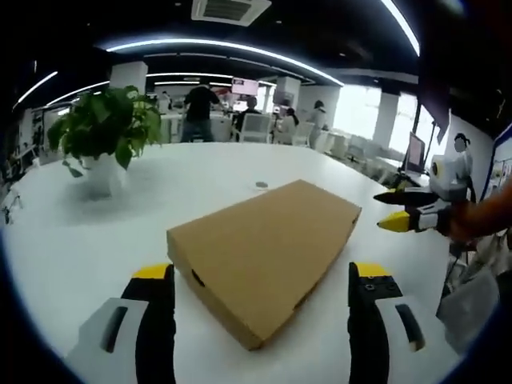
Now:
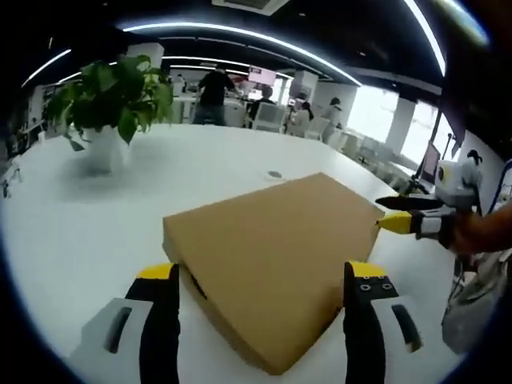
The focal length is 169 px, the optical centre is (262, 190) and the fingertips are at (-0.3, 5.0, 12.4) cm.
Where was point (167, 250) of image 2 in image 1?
[172, 258]
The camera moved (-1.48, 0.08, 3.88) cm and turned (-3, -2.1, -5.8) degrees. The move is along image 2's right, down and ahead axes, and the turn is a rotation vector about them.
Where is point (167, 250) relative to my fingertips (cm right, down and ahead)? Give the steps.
In image 1: (172, 258)
Lens distortion: too large to triangulate
Estimated depth ≈ 13.6 cm
Right of the camera ≈ -9.1 cm
Down from the camera ≈ 5.7 cm
From the fingertips = (right, down, depth) − fingertips = (-9.1, 5.7, 13.6) − (-0.3, 5.0, 12.4) = (-8.8, 0.7, 1.2) cm
Is that point where the fingertips would close? no
